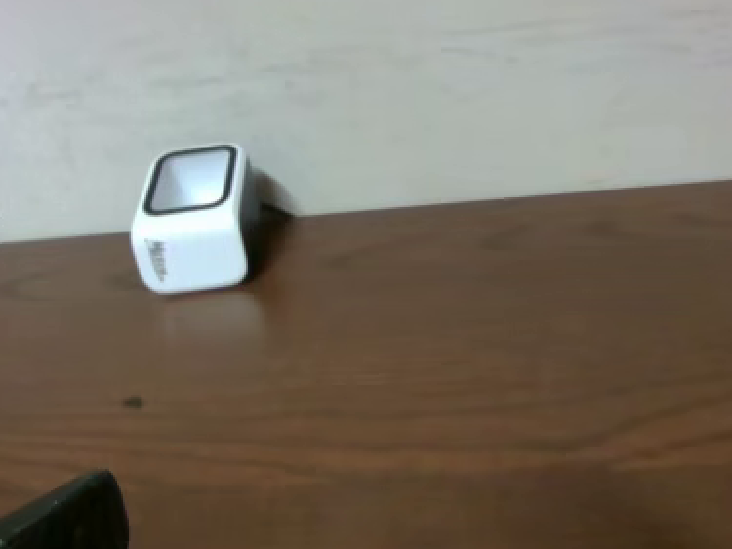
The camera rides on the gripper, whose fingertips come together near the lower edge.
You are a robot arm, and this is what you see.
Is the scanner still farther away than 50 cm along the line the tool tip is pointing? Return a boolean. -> False
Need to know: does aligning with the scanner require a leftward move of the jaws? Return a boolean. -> True
